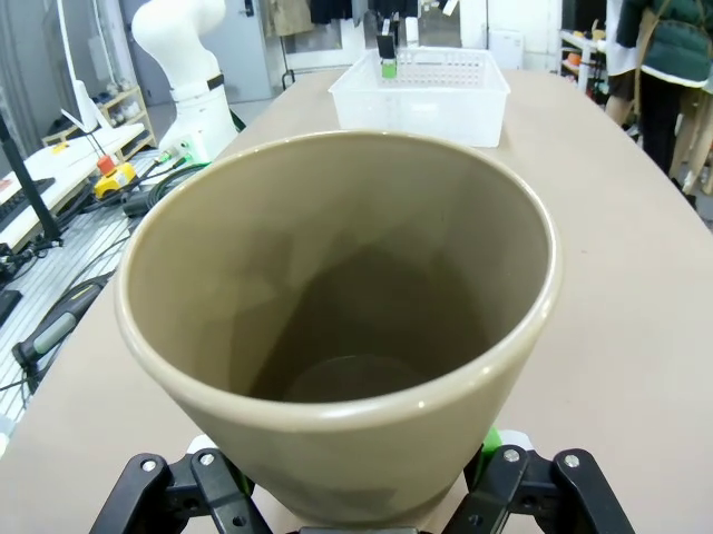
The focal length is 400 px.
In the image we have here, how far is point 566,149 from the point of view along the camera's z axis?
441 millimetres

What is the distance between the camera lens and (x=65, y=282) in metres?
0.583

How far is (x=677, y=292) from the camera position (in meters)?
0.251

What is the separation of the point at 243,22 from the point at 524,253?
4.107 meters

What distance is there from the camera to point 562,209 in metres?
0.344

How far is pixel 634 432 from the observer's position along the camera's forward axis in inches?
7.12

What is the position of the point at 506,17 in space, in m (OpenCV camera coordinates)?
(1.371, -2.477, 3.018)

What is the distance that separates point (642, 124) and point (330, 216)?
190.8cm

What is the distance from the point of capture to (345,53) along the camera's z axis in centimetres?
354.3

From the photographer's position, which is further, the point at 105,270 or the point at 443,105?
the point at 105,270

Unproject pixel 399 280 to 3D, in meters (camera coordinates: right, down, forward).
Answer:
(0.014, -0.001, 0.137)

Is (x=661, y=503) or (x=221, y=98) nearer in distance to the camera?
(x=661, y=503)

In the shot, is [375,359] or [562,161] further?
[562,161]

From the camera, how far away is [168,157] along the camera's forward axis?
30.13 inches

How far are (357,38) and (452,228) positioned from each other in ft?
13.295

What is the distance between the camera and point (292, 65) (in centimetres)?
369.5

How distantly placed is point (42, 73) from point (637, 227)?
133.48 inches

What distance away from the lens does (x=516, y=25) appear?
9.996ft

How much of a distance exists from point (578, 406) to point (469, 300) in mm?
139

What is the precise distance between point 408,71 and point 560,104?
27.3 centimetres

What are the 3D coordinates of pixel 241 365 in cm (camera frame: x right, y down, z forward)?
(-3.9, 2.7, 12.8)

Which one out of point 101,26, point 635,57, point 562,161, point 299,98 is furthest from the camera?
point 101,26

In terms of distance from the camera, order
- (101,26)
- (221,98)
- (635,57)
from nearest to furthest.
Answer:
1. (221,98)
2. (635,57)
3. (101,26)
